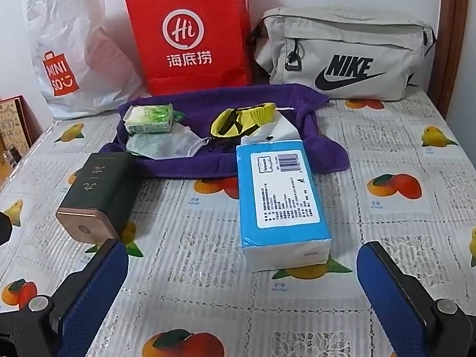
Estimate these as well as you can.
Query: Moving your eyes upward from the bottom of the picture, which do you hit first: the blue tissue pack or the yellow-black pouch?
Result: the blue tissue pack
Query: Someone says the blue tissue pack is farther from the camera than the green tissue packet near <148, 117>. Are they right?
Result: no
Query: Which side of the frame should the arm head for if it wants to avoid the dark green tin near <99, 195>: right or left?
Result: right
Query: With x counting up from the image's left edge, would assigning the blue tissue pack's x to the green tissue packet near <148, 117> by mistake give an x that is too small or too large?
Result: too large
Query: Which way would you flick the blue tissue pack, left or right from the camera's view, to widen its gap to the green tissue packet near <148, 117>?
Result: right
